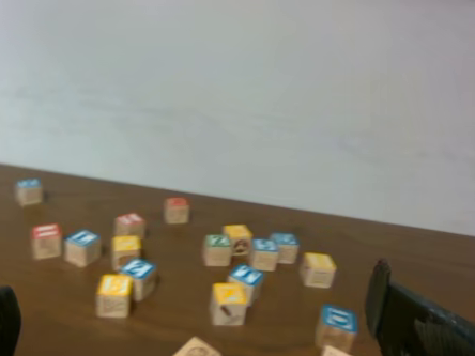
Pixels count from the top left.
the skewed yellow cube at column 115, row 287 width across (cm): 3
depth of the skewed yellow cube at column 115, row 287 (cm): 35
